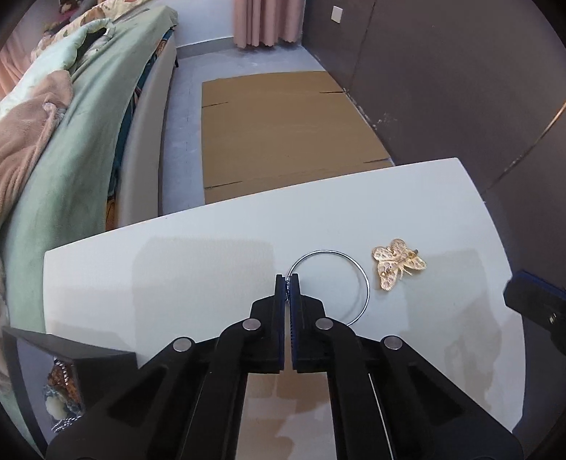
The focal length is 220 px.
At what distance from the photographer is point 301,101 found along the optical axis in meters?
0.87

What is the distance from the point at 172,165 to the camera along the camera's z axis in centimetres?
69.8

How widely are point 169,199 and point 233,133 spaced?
340 millimetres

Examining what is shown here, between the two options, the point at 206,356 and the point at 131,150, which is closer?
the point at 206,356

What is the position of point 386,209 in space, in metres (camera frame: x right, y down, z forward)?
(0.078, -0.015, 0.155)

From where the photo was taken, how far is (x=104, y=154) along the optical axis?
0.27 meters

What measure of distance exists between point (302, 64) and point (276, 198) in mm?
1291

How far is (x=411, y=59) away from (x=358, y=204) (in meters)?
0.72

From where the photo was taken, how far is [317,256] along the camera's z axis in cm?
13.9

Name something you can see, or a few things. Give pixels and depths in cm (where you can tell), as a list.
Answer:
- thin silver hoop (330, 284)
- box (60, 355)
- table (176, 268): 12.9 cm

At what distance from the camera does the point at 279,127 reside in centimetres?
79.1

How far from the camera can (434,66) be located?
1.332ft

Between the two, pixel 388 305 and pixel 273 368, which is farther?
pixel 388 305

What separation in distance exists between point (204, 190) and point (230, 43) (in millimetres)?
1166

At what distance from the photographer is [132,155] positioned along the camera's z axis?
1.279 ft

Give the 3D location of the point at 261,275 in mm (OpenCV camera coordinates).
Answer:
(-13, 27, 133)

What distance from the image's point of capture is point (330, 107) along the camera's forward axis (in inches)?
33.90

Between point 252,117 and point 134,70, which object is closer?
point 134,70
